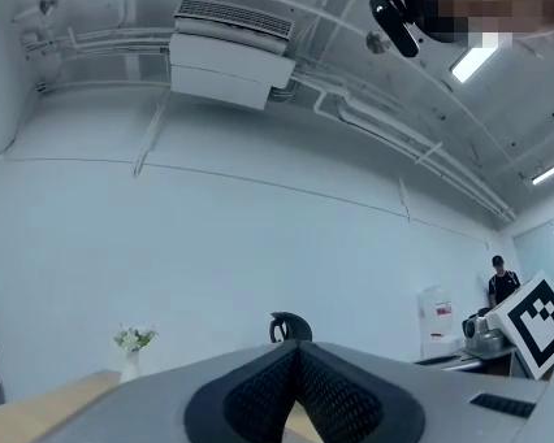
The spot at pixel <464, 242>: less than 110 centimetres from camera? no
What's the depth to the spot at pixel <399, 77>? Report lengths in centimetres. 191 centimetres
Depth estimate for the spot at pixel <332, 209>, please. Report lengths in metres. 1.67 metres
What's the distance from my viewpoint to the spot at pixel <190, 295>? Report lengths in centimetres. 107 centimetres
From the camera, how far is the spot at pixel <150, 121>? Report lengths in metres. 1.58 metres
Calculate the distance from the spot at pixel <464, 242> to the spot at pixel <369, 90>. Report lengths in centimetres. 256 centimetres
